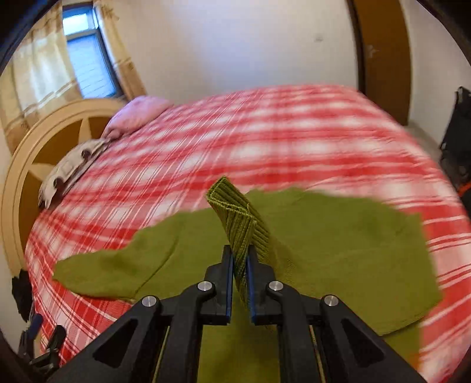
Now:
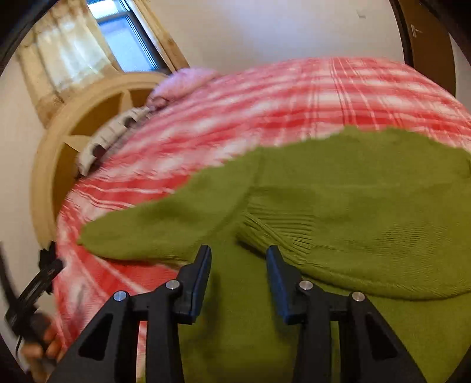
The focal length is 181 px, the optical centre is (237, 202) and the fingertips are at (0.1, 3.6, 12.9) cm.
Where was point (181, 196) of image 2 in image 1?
[127, 250]
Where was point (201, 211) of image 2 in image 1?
[139, 262]
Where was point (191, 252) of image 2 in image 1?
[135, 294]
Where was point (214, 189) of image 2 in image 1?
[147, 245]
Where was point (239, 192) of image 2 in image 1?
[162, 250]
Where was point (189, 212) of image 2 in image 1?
[132, 263]
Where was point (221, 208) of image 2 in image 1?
[152, 263]
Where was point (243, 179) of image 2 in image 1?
[165, 239]
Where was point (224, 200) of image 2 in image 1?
[153, 255]
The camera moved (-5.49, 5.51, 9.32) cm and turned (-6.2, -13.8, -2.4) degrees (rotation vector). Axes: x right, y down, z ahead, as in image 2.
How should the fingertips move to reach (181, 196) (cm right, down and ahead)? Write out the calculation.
In image 1: (127, 250)
Lens distortion: too large to triangulate
Depth ≈ 21.8 cm
Right of the camera ≈ -7.0 cm
Down from the camera ≈ -0.7 cm
From the fingertips = (right, down, depth) − fingertips = (-7.0, -0.7, 21.8) − (0.1, 3.6, 12.9) = (-7.1, -4.3, 8.9) cm
Would closing now pinch that exact spot? no
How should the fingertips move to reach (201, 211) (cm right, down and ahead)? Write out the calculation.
In image 1: (139, 262)
Lens distortion: too large to triangulate
Depth ≈ 19.2 cm
Right of the camera = (x − centre x) × depth / focal length = (201 − 237) × 19.2 / 181 = -3.8 cm
Down from the camera = (y − centre y) × depth / focal length = (211 − 202) × 19.2 / 181 = 1.0 cm
From the fingertips = (right, down, depth) − fingertips = (-3.8, 1.0, 19.2) − (0.1, 3.6, 12.9) = (-3.9, -2.6, 6.3) cm
Would closing now pinch that exact spot? no
